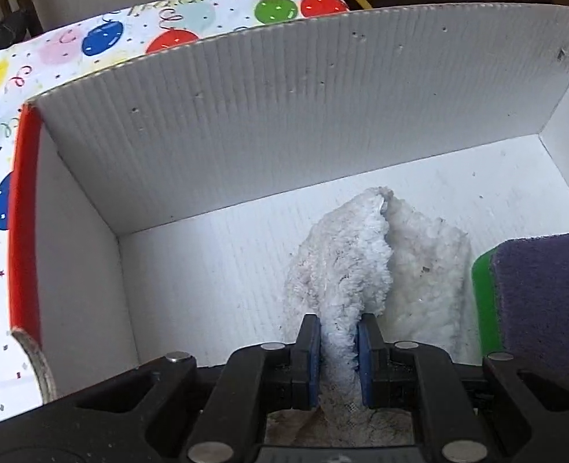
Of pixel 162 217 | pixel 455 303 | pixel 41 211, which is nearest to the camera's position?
pixel 41 211

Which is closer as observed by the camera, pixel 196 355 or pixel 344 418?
pixel 344 418

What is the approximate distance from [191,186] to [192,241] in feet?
0.109

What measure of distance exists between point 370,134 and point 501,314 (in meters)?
0.111

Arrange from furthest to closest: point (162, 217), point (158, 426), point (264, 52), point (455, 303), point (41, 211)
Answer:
point (162, 217) > point (455, 303) > point (264, 52) > point (41, 211) > point (158, 426)

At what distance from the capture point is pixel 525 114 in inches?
9.16

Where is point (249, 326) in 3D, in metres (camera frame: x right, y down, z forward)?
(-0.018, 0.046, 0.208)

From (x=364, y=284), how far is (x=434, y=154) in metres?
0.133

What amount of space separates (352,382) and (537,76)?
7.61 inches

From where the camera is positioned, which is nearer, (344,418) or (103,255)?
(344,418)

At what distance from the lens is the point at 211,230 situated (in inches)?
9.09

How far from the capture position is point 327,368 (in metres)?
0.136

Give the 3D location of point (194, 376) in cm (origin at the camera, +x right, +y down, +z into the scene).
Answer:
(-2.1, 3.3, 9.4)

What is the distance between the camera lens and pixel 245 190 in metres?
0.227

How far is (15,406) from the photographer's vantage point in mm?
189

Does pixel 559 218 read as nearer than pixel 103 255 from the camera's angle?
No

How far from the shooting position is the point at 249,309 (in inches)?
8.34

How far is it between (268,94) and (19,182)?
0.103m

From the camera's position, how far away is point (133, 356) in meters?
0.191

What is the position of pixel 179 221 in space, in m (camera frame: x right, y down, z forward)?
(-0.058, -0.006, 0.234)

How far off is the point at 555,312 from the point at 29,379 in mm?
257

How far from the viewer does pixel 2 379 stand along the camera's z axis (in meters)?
0.195

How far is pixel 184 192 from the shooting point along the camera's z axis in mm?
213
